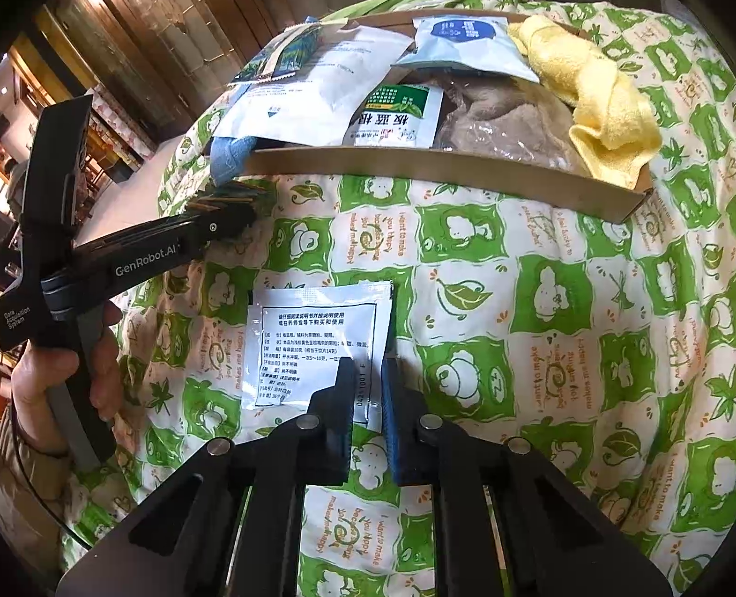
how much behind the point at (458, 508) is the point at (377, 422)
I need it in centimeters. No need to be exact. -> 6 centimetres more distance.
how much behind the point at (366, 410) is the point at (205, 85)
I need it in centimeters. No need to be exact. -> 101 centimetres more distance.
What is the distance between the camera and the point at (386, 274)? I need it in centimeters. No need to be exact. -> 12 centimetres or so.
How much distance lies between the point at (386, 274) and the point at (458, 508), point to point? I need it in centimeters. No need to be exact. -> That's roughly 9 centimetres.
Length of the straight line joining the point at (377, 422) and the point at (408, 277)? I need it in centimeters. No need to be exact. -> Around 6 centimetres, point to point.
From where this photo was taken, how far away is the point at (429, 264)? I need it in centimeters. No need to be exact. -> It's roughly 12 centimetres from the lens.
